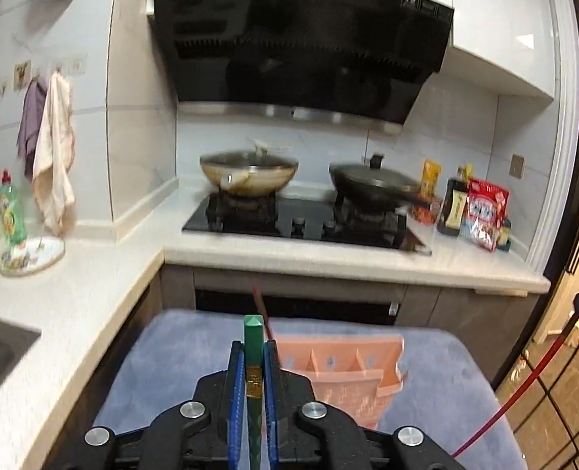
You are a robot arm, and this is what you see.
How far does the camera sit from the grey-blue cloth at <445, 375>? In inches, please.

20.3 in

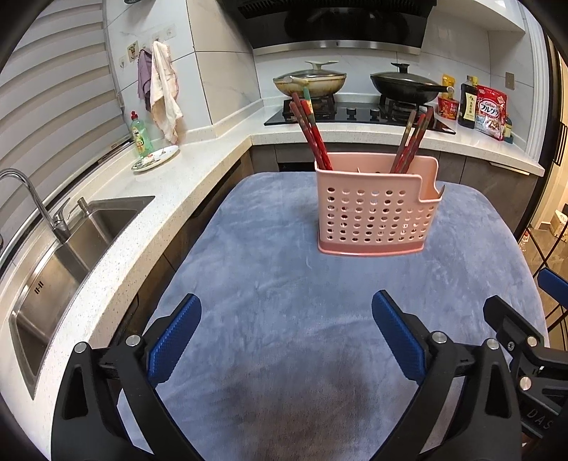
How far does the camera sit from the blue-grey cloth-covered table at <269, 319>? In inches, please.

10.7 in

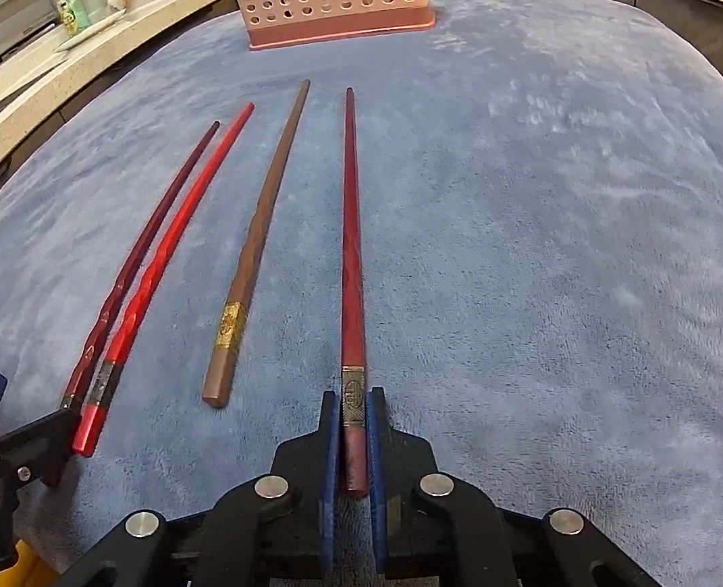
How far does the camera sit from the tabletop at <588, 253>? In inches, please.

5.7 in

